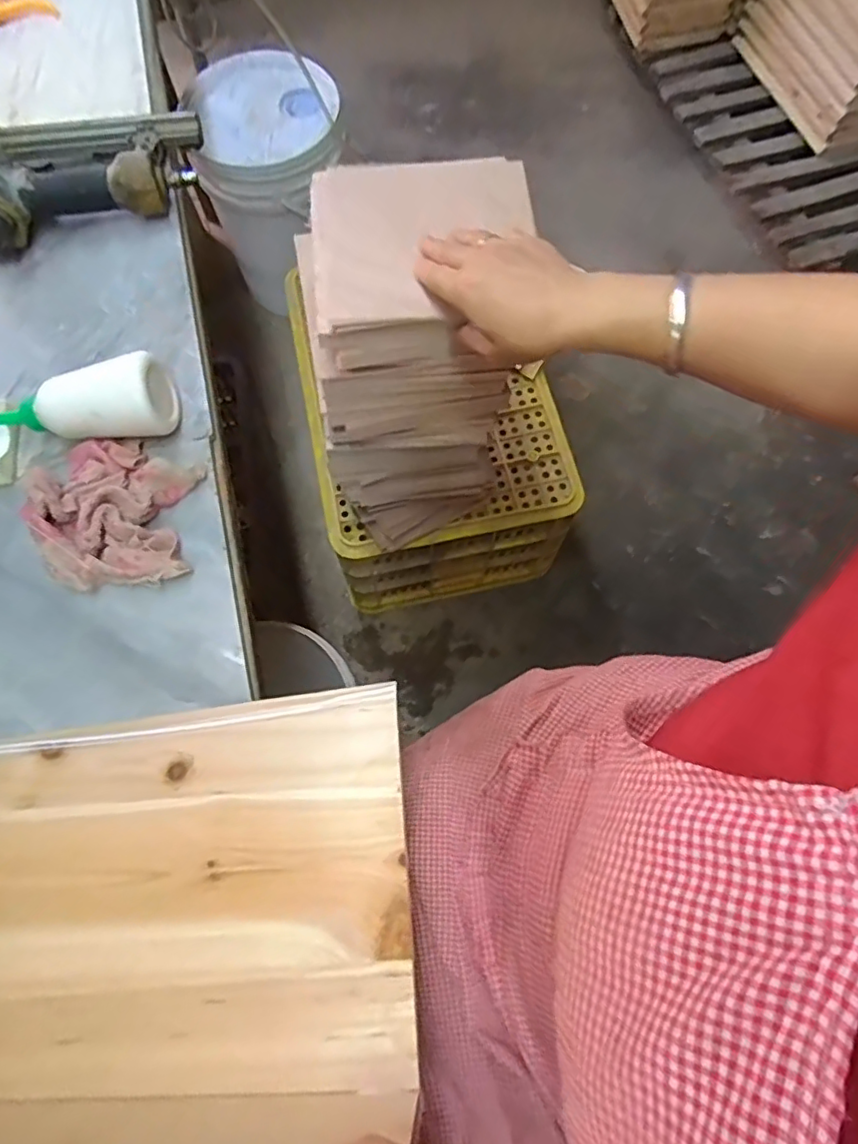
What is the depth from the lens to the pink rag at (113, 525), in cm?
46.5
